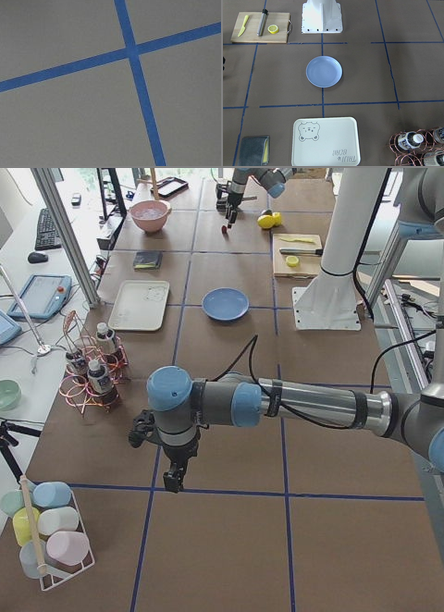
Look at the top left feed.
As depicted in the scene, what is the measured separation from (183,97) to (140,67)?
5.0cm

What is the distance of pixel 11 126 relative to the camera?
0.369 metres

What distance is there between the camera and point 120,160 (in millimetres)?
361

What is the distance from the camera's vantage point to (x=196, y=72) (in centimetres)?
35.9

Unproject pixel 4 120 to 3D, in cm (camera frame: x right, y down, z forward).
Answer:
(-10.5, 3.7, 36.9)

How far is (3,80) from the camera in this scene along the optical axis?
37.0cm

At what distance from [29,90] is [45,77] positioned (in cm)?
2.1

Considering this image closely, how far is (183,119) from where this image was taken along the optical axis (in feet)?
1.177

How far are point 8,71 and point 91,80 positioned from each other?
8.3cm

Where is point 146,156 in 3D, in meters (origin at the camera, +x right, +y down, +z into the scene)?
(0.034, 0.071, 0.360)

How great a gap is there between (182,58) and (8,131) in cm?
18.3

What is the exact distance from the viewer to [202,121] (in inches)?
14.08

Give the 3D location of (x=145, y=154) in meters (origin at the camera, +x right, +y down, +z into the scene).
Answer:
(0.034, 0.069, 0.360)

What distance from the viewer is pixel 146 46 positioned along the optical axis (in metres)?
0.363

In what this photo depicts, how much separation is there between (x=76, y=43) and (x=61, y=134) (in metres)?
0.090

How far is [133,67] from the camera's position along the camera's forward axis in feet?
1.191

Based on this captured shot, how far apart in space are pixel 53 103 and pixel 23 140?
0.048 m

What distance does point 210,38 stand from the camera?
359 millimetres
